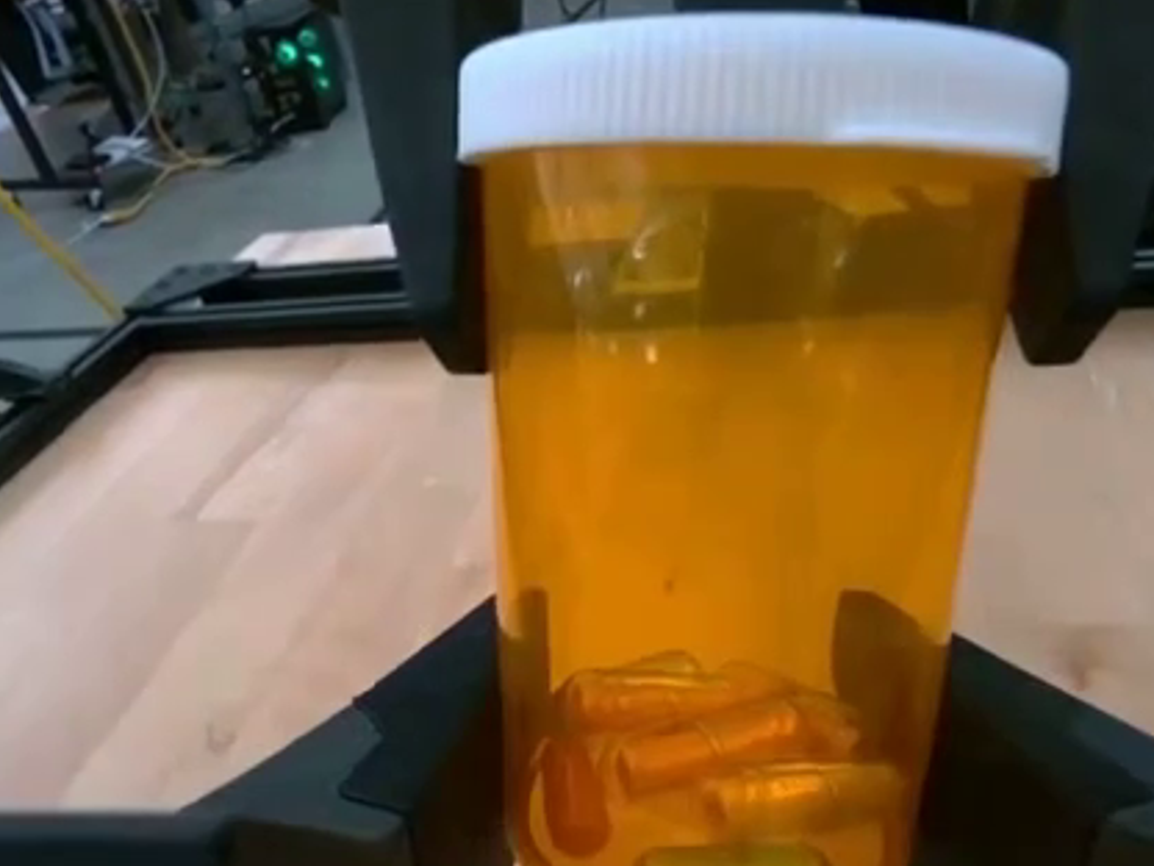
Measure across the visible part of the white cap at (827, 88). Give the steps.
Physical size: about 4.1 cm
Endpoints: (462, 84), (1067, 92)
Size in the image = sqrt((1067 - 462)^2 + (92 - 84)^2) = 605 px
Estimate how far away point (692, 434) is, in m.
0.061
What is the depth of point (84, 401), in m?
0.487
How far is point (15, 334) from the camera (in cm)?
284.3
